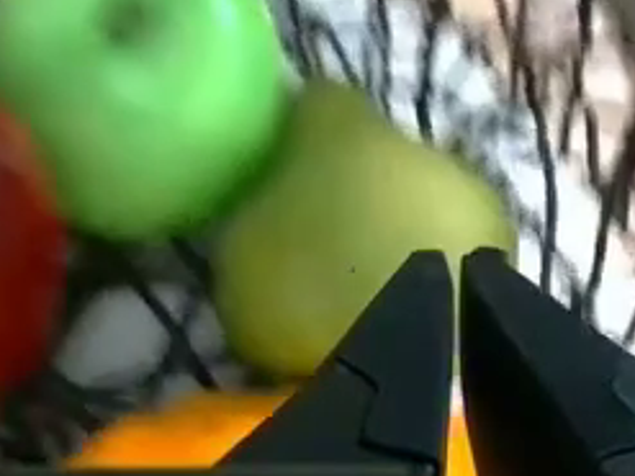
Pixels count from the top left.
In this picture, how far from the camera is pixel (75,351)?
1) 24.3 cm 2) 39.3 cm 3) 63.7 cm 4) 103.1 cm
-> 1)
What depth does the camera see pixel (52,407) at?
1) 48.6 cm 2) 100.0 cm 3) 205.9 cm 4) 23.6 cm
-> 4)
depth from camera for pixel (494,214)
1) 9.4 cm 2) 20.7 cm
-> 2)
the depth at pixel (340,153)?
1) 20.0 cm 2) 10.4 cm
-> 1)
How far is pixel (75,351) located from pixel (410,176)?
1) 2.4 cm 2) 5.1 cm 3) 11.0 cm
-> 3)
